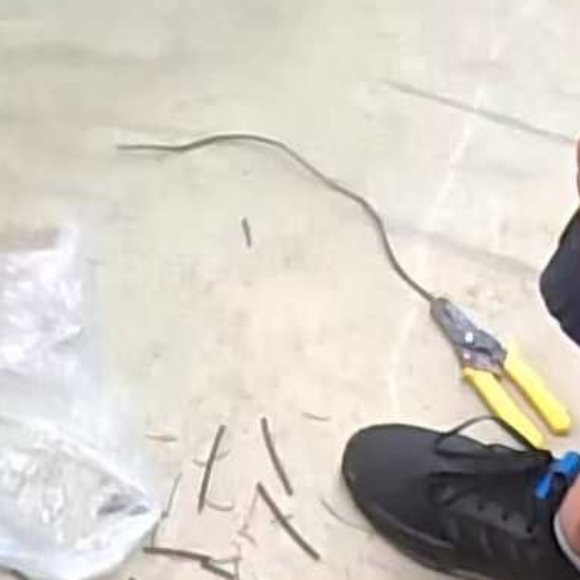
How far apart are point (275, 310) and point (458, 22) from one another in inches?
20.60

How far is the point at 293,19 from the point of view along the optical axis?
1.116m

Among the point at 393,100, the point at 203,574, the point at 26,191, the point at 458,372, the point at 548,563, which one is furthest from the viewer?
the point at 393,100

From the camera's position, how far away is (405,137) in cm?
99.2

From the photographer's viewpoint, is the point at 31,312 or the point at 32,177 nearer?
the point at 31,312

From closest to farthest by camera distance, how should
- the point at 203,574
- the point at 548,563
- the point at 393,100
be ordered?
1. the point at 548,563
2. the point at 203,574
3. the point at 393,100

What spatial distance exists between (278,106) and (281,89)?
0.030m

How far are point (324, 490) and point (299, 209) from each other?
309 millimetres

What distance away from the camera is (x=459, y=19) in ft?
3.804

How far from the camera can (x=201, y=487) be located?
745 millimetres

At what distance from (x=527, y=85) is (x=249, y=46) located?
332 mm

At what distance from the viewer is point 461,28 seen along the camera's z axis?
1.147 m

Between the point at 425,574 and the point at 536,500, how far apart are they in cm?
12.9

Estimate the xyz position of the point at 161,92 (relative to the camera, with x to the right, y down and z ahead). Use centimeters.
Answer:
(-14.0, -21.7, 100.9)

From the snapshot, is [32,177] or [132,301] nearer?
[132,301]

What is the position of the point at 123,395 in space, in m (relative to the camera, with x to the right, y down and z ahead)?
(-0.141, 0.089, 0.782)

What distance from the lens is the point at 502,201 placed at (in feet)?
3.083

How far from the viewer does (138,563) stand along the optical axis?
70.4 cm

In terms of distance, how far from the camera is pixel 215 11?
110.6 cm

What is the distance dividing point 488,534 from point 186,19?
2.368ft

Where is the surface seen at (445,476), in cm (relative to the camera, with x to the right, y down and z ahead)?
(11.3, 13.5, 65.5)

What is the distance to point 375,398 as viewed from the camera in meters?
0.797
